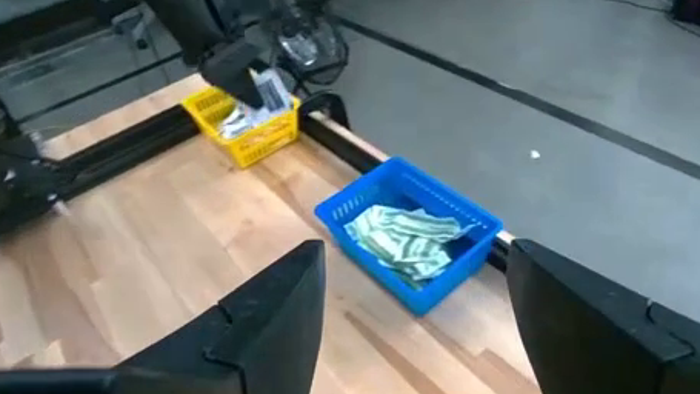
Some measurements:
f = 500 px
<question>Give the along-axis distance from the fingertip plane to the blue bin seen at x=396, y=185. (in inches) Just the number.</question>
<answer>16.3</answer>
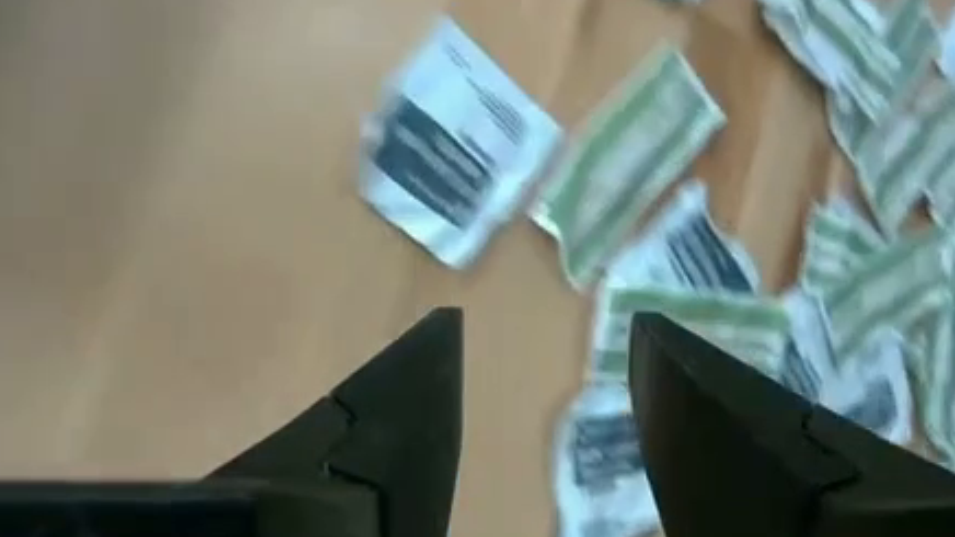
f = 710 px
<question>Give the along-axis distance from the fingertip plane to the green-and-white strip seen at x=658, y=117. (in inches) Just the number.</question>
<answer>5.6</answer>
